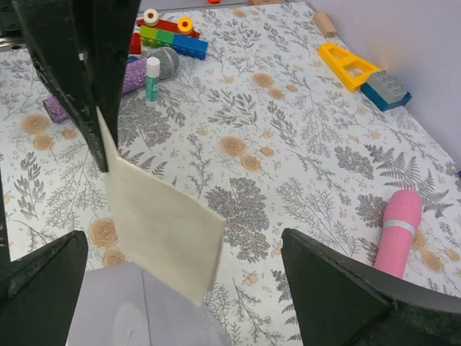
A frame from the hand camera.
(1) The toy microphone at 400,214 left of the gripper?
Solution: no
(2) how far ahead along the gripper direction is the toy microphone at 400,214
Give it in centimeters. Leave out the unit.
Solution: 19.0
